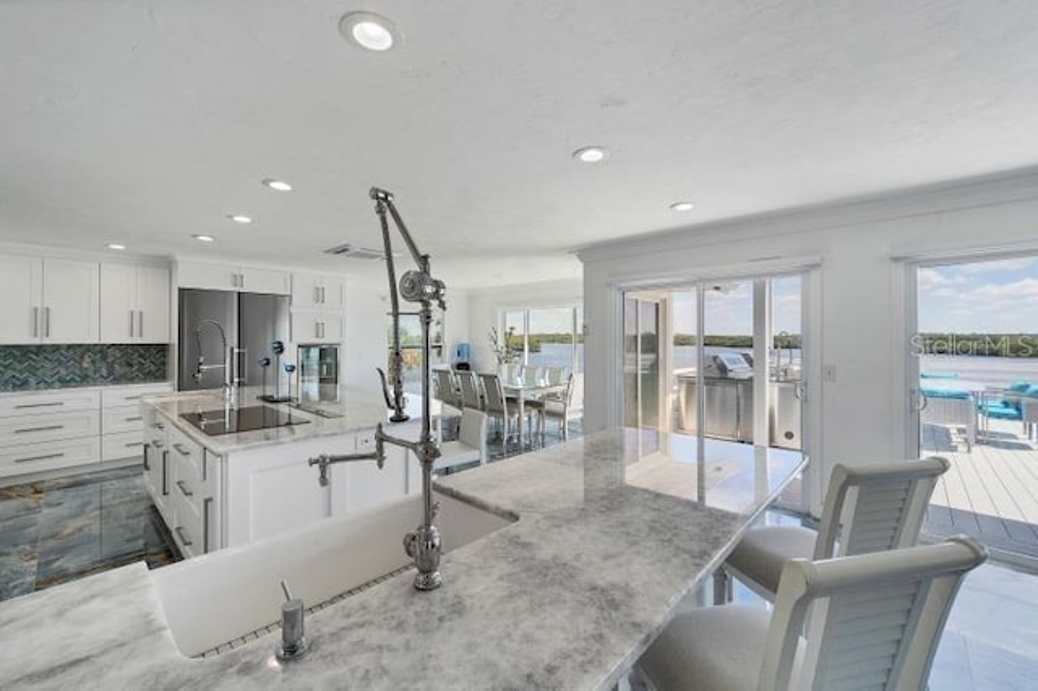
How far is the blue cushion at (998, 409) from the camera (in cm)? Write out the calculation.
Edge pixels: (979, 408), (1021, 411)
Physical span ≈ 26.7 cm
Span in pixels = sqrt((1021 - 979)^2 + (411 - 408)^2) = 42 px
Focal length ≈ 440 px
Distance from the camera = focal length * physical span / span in pixels = 440 * 26.7 / 42 = 279.7 cm
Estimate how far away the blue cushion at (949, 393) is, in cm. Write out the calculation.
Edge pixels: (921, 392), (971, 395)
Physical span ≈ 32.9 cm
Span in pixels = sqrt((971 - 921)^2 + (395 - 392)^2) = 50 px
Distance from the camera = focal length * physical span / span in pixels = 440 * 32.9 / 50 = 289.5 cm
